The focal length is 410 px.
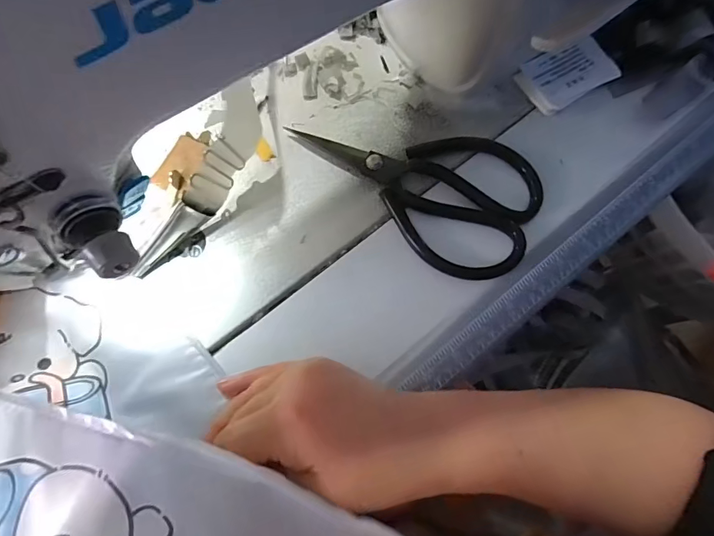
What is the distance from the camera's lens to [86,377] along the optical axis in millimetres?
260

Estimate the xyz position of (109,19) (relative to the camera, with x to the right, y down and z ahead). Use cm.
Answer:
(-6.7, -6.7, 11.1)

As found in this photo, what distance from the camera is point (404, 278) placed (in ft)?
0.930

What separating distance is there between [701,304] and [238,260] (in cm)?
56.7

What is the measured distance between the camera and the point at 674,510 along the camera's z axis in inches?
9.20

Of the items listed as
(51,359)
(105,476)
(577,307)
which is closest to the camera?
(105,476)

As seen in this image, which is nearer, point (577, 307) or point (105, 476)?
point (105, 476)

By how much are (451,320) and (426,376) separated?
0.041 meters

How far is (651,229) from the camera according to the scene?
489 millimetres

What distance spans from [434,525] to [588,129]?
361 mm

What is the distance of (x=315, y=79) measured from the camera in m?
0.325

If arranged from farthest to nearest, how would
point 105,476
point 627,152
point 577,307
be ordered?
point 577,307 > point 627,152 > point 105,476

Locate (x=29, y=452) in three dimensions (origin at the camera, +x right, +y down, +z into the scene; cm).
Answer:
(-15.2, 8.5, 19.1)

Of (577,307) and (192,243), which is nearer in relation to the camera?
(192,243)

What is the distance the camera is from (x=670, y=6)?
0.329 metres

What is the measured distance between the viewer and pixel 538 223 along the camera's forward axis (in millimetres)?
293

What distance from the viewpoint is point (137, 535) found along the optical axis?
0.562 ft

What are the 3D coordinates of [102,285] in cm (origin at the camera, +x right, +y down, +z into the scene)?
(-16.7, 1.2, 27.1)

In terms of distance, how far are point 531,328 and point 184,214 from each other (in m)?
0.534

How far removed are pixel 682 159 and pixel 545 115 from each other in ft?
0.376

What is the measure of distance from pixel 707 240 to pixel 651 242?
0.086 metres

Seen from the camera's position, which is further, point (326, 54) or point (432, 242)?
point (326, 54)

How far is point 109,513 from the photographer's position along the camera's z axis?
0.168m
